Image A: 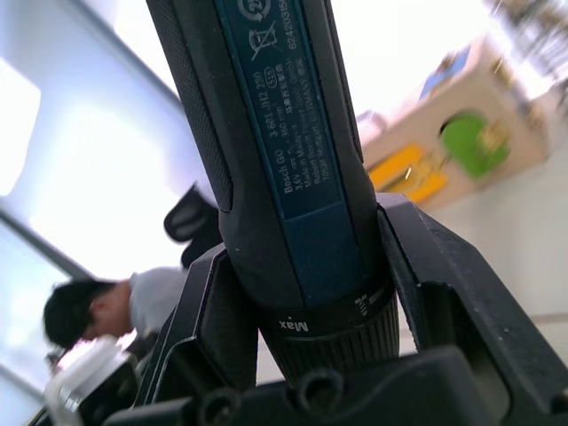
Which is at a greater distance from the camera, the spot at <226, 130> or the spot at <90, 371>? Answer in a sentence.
My answer is the spot at <90, 371>.
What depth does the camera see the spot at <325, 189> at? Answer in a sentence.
It's roughly 65 millimetres from the lens.
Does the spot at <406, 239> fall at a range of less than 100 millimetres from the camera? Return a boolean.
True
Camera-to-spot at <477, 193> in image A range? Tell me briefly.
Approximately 452 millimetres.
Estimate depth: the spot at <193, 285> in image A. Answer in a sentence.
I'd say 73 millimetres.
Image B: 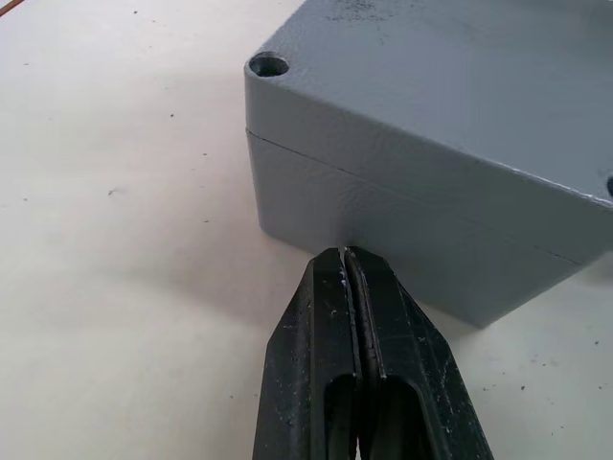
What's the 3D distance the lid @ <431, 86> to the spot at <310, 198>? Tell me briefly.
About 35 millimetres.
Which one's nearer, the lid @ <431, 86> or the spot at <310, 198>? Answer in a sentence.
The lid @ <431, 86> is closer to the camera.
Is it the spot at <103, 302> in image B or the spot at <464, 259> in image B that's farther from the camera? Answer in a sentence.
The spot at <103, 302> in image B is farther.
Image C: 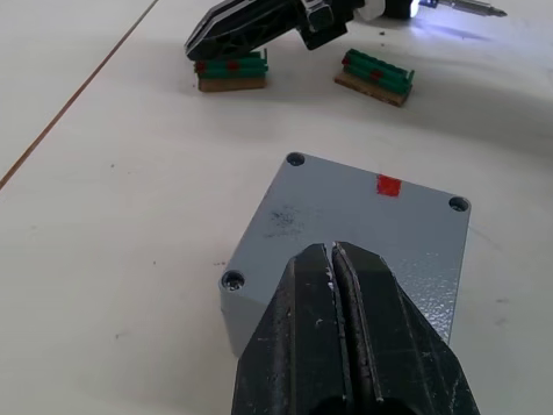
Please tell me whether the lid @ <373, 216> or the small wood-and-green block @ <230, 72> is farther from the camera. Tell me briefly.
the small wood-and-green block
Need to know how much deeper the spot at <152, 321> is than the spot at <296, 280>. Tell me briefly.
Just about 128 millimetres.
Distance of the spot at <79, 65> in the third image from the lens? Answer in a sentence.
It's about 331 millimetres away.
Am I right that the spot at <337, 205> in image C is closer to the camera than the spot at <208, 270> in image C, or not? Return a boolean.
True
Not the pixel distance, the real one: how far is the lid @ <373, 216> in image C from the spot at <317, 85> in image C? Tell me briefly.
Close to 165 millimetres.
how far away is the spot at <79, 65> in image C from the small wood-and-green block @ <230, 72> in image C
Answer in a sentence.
The distance is about 118 millimetres.
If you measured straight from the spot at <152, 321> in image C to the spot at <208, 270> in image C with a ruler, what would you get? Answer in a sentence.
I'd say 34 millimetres.
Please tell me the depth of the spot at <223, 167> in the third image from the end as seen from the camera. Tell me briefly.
Somewhere near 64 millimetres.
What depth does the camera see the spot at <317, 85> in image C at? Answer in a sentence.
The camera is 310 millimetres from the spot at <317, 85> in image C.
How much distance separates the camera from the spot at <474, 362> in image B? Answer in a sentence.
That's 104 millimetres.
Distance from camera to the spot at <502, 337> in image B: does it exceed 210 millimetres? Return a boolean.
False
